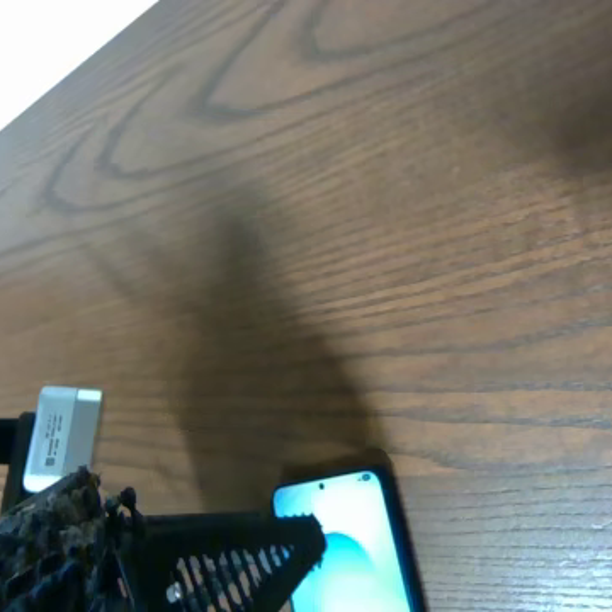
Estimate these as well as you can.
**Question:** What's the approach-axis offset to the phone at (x=362, y=578) from the fingertips?
A) 11.1 centimetres B) 20.1 centimetres
**Answer:** A

**Question:** Up or down, in the image from the gripper's camera, to point the fingers at the phone at (x=362, y=578)?
A) down B) up
**Answer:** A

